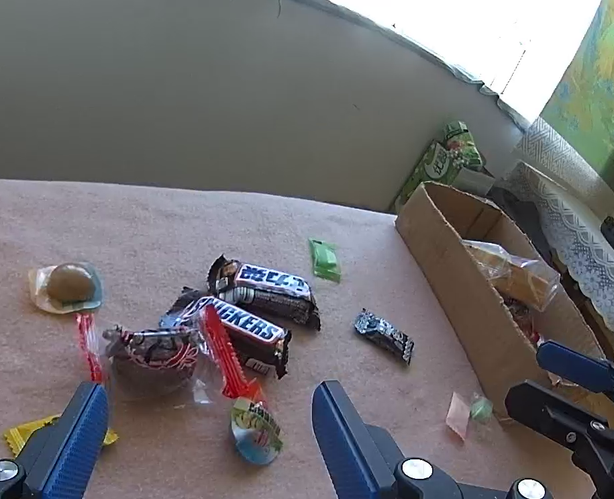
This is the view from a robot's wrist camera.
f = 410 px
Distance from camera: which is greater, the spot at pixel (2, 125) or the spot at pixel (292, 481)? the spot at pixel (2, 125)
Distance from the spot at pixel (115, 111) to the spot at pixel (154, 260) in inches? roughly 18.5in
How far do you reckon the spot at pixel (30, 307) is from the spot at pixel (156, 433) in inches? roughly 4.0in
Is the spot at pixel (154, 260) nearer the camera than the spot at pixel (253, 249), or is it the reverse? the spot at pixel (154, 260)
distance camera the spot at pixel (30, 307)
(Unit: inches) roughly 7.5in
